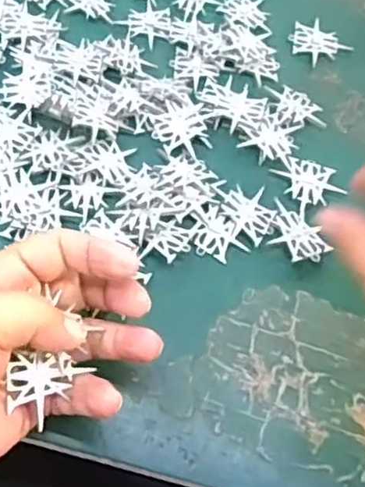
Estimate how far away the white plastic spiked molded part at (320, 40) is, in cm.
41.5
